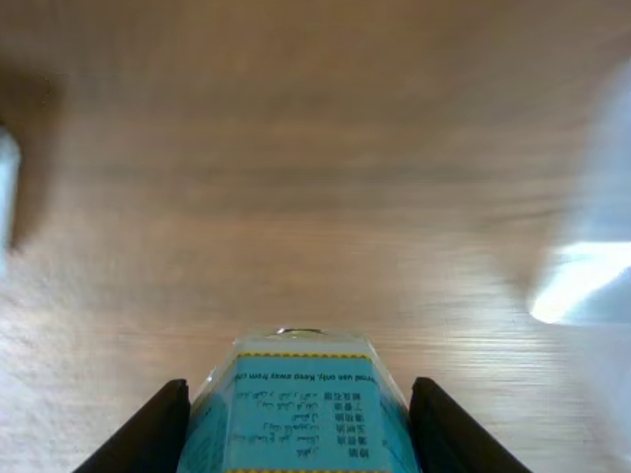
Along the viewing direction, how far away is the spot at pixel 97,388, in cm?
19.4 centimetres
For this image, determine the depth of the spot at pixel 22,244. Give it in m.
0.160 metres
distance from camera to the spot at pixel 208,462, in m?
0.070 metres
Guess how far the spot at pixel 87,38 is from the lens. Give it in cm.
13.1 centimetres
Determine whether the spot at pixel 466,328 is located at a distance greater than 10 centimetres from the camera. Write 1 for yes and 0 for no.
1
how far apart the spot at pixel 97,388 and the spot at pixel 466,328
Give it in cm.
15.3 centimetres
